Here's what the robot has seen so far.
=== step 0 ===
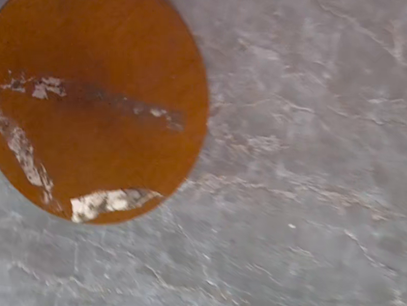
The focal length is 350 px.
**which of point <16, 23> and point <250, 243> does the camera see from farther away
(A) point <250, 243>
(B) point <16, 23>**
(A)

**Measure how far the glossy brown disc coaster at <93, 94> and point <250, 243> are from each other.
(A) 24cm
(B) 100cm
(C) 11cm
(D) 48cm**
(C)

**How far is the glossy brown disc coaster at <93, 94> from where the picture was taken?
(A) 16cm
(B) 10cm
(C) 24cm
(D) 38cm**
(A)

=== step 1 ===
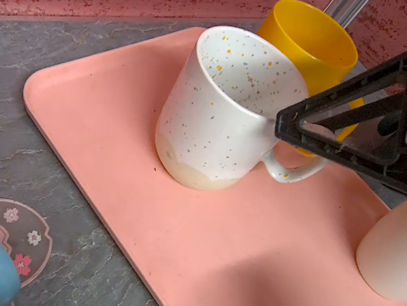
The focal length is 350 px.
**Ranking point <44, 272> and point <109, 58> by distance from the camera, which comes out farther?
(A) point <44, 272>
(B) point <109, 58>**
(B)

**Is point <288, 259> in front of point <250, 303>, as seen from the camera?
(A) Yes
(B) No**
(B)

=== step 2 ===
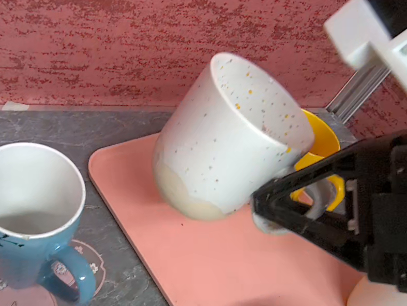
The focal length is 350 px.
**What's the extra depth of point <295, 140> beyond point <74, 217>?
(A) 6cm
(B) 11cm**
(A)

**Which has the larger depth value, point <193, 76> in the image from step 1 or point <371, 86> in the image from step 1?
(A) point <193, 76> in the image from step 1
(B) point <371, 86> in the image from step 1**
(A)

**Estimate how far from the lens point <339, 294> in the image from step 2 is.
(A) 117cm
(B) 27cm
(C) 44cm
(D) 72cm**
(C)

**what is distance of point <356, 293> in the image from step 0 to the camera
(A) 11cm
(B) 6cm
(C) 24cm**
(C)

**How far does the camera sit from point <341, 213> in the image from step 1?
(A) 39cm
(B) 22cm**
(A)

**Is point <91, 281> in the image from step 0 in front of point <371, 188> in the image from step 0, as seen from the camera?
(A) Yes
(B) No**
(A)

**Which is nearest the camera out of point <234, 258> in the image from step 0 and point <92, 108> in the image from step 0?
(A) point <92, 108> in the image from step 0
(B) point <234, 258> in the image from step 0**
(A)

